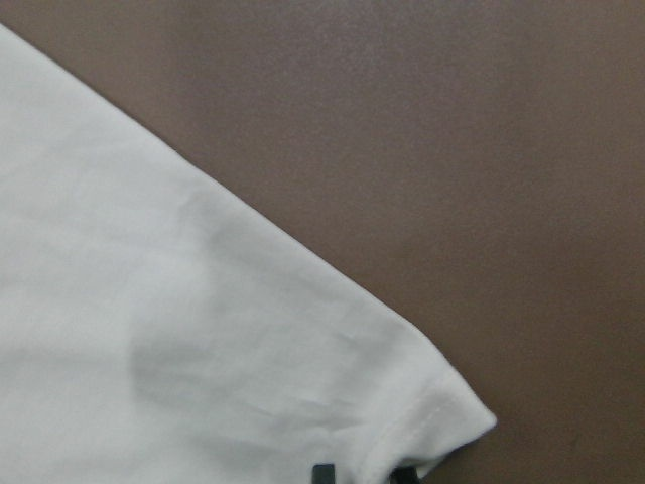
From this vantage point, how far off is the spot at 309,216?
15.5 cm.
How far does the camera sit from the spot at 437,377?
I'd estimate 14.7 cm.
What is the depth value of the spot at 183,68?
Depth: 15.4 cm.
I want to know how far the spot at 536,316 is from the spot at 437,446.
The distance is about 5.3 cm.
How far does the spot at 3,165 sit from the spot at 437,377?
15.7 cm or so.
